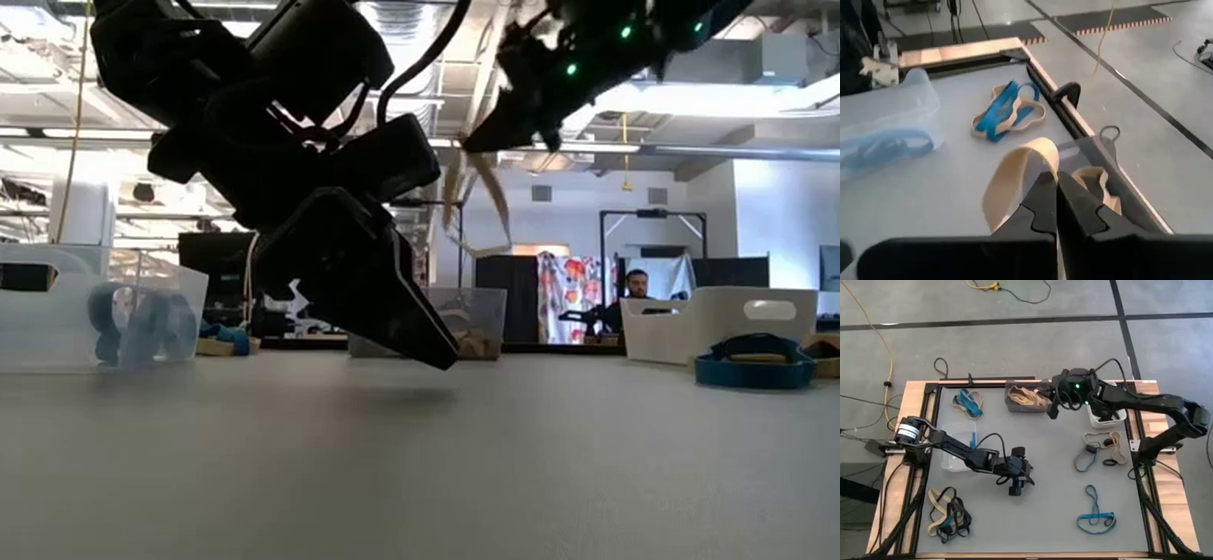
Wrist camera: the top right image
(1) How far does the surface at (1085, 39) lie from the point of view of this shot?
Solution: 282.1 cm
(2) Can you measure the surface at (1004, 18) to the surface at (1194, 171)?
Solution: 272.0 cm
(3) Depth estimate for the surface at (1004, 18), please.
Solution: 317.8 cm
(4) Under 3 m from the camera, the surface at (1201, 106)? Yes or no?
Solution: yes
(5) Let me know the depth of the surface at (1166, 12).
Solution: 352.5 cm
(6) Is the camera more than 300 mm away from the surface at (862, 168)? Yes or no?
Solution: yes
